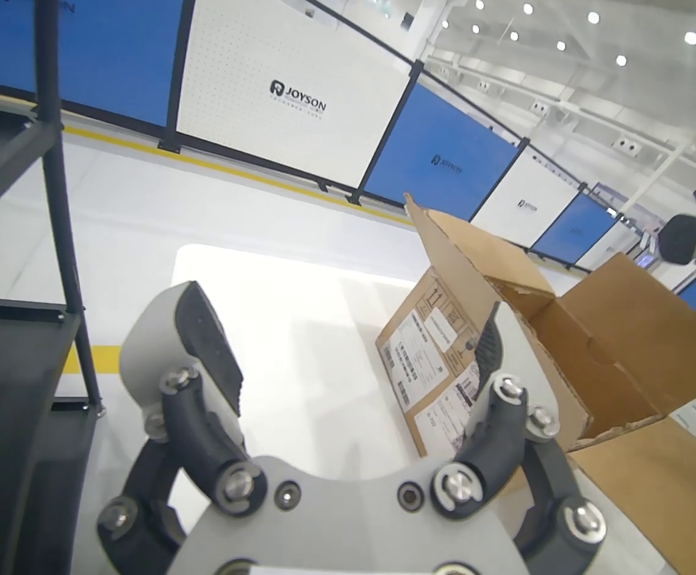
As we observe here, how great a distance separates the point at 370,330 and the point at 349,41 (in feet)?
7.101

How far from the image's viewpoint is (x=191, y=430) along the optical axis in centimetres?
6.8

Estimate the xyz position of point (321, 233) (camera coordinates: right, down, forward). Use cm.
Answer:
(-17.9, -36.9, 199.5)

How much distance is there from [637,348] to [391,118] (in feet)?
7.687

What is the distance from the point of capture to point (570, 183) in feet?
10.729

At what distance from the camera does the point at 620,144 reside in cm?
463.5

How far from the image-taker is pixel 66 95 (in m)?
1.630

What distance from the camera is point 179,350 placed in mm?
80

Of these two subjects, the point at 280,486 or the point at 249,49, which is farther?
the point at 249,49

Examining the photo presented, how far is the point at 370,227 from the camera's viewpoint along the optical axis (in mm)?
2400

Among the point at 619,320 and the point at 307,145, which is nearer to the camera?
the point at 619,320

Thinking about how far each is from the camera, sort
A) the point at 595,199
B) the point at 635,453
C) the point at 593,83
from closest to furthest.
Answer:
the point at 635,453, the point at 595,199, the point at 593,83

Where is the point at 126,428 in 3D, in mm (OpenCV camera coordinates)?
(-596, 379, 751)

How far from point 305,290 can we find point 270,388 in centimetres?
18.9

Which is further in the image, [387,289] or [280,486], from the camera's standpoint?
[387,289]

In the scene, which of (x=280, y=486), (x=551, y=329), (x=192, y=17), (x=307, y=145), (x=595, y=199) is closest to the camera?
(x=280, y=486)

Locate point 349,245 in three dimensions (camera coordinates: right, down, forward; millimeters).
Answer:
(17, -298, 2056)

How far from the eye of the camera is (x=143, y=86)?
1.716m

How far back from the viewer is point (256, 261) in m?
0.476

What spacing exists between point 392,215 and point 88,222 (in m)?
2.274

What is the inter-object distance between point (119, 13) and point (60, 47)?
1.290ft

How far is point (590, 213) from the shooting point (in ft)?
12.064

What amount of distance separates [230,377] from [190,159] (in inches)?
91.31
